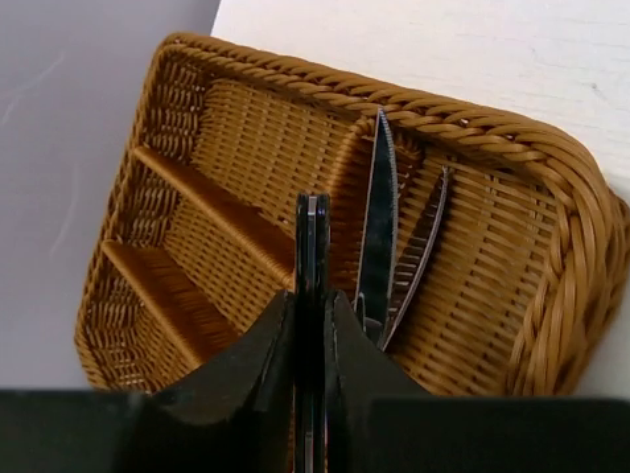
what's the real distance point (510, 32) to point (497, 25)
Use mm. Roughly 10 millimetres.
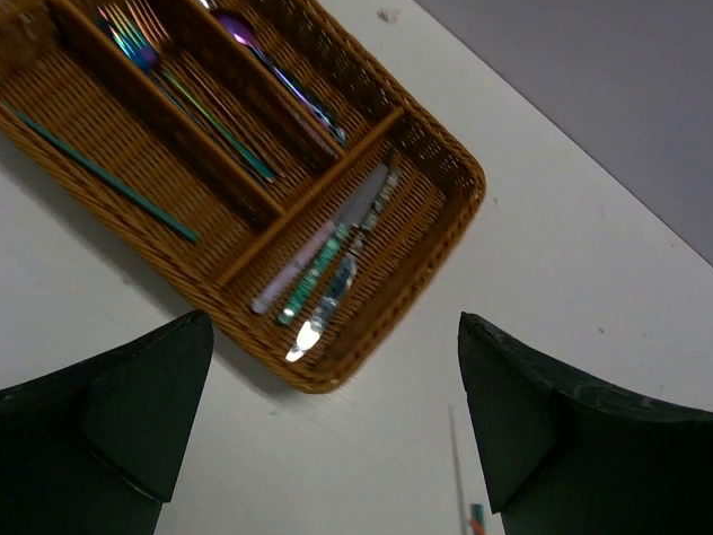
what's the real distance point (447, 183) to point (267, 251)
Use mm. Roughly 209 millimetres.
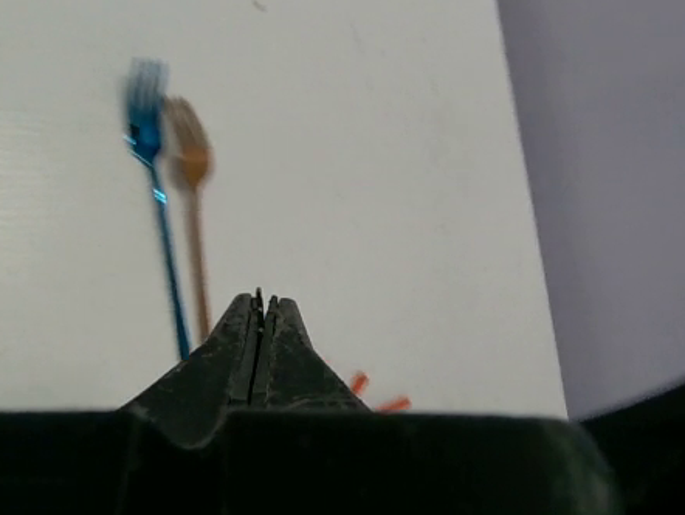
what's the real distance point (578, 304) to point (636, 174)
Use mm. Roughly 165 millimetres.
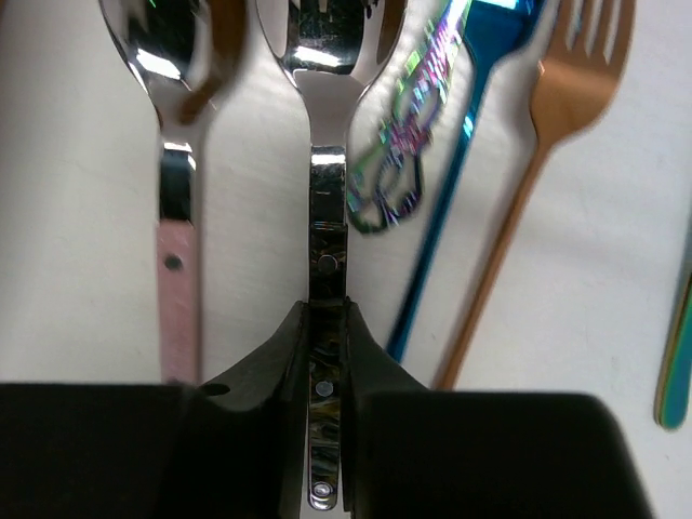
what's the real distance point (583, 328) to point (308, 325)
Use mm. Roughly 103 millimetres.
